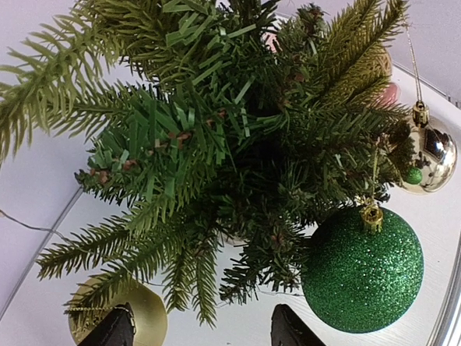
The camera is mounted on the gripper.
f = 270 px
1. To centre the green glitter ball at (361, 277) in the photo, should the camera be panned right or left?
right
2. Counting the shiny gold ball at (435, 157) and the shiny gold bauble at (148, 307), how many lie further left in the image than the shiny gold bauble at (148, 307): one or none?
none
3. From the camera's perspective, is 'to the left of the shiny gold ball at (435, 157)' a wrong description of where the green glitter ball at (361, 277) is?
no
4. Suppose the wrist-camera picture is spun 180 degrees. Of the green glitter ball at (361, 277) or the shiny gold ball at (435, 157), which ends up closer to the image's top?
the green glitter ball
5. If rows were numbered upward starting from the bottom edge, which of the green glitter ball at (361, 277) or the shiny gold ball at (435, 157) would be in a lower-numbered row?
the green glitter ball
